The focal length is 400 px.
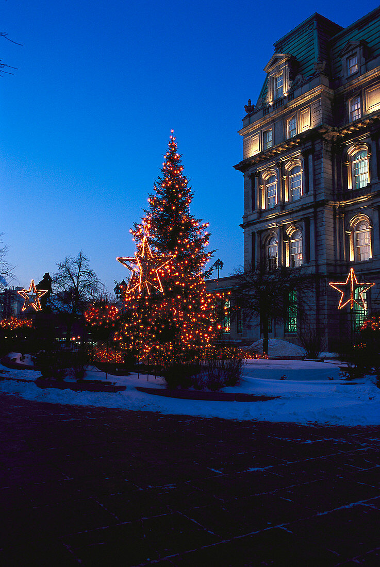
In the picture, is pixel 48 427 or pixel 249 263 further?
pixel 249 263

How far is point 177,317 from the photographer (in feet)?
59.2

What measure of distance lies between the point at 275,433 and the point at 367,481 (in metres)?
2.49

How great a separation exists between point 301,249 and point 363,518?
115 feet

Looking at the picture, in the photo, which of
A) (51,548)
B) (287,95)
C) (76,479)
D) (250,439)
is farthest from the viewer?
(287,95)

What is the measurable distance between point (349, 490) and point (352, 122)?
1409 inches

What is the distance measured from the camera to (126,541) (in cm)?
314

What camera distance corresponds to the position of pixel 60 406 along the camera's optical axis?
9.80 meters

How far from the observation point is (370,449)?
602 centimetres

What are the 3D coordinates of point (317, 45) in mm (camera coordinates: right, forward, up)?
(12307, 39031, 22994)

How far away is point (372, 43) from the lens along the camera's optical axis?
3553cm

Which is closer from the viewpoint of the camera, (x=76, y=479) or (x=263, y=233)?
(x=76, y=479)

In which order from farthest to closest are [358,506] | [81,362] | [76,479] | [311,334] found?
[311,334] → [81,362] → [76,479] → [358,506]

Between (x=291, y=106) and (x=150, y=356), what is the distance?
1231 inches

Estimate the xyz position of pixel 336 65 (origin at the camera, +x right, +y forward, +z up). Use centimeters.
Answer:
(1383, 3800, 2050)

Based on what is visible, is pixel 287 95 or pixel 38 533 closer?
pixel 38 533

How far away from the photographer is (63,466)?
16.6ft

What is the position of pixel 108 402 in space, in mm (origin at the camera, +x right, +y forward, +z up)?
(-2072, 10273, -3023)

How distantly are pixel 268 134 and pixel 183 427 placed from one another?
129 ft

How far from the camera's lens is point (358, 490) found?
14.2 ft

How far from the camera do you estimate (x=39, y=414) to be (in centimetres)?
861

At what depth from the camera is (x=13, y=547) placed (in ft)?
9.94

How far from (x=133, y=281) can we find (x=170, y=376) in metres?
6.84
